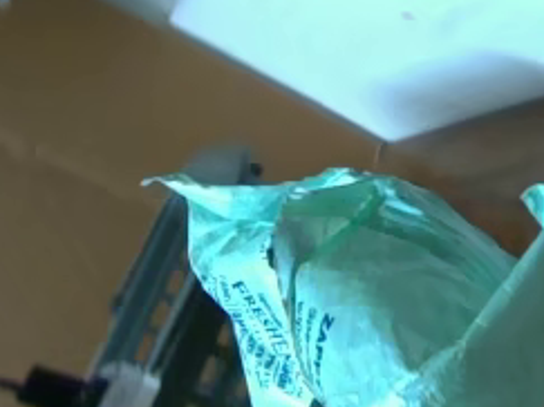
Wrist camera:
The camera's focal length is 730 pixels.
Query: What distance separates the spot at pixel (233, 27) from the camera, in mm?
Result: roughly 869 millimeters
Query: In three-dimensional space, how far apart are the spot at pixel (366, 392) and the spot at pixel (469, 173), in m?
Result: roughly 0.744 meters
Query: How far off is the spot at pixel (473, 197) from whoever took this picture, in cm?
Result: roughly 76.2 centimeters
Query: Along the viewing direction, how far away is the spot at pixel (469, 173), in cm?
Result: roughly 79.1 centimeters
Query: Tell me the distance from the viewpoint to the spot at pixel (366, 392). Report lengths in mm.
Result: roughly 79 millimeters
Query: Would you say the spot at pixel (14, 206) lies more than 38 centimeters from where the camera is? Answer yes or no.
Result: yes
